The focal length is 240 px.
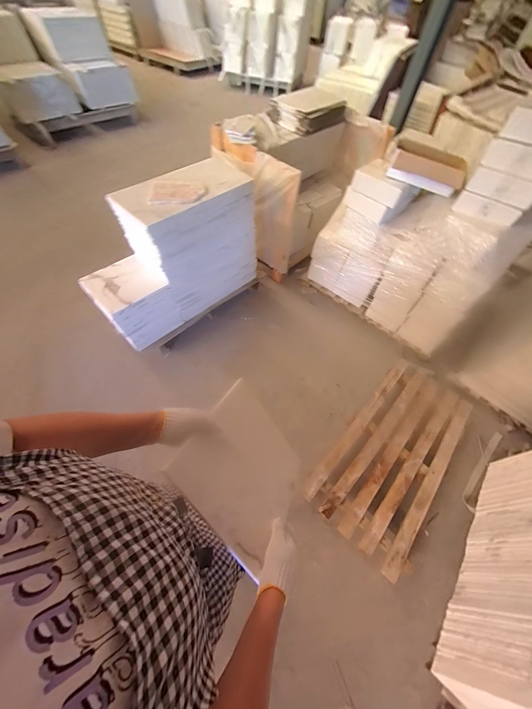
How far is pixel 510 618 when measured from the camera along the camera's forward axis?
69.5 cm

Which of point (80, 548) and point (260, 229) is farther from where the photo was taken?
point (260, 229)

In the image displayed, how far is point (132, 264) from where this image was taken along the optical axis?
1186mm

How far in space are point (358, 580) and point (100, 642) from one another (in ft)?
3.852

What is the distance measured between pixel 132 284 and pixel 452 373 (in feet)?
5.956

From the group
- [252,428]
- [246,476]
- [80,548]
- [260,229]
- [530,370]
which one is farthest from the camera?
[260,229]

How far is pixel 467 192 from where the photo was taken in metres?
1.005

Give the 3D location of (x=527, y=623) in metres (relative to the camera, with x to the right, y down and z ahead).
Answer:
(0.710, 0.729, 0.657)

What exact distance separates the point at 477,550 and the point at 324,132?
2.206 metres

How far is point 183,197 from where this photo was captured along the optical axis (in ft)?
3.359

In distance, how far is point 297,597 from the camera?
0.991m

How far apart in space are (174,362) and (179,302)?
1.179 feet

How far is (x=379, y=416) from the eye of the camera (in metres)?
1.274

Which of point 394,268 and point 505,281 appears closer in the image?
point 394,268

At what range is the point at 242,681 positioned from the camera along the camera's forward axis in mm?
297

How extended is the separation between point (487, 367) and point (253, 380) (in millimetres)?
1247

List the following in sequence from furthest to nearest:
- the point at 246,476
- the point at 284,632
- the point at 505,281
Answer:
the point at 505,281, the point at 284,632, the point at 246,476

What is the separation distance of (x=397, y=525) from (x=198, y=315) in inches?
56.31

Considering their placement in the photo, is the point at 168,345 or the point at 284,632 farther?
the point at 168,345

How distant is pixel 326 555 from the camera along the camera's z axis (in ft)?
3.356

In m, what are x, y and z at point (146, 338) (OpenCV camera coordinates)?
(-0.638, -0.087, 1.296)

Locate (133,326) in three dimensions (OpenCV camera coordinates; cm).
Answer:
(-65.2, -13.8, 119.2)

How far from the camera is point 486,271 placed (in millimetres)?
1082
